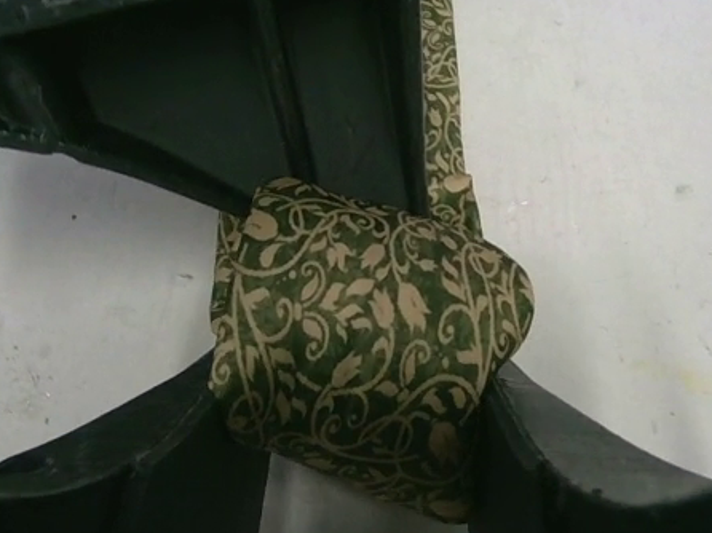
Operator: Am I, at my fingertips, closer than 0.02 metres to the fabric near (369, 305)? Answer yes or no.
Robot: no
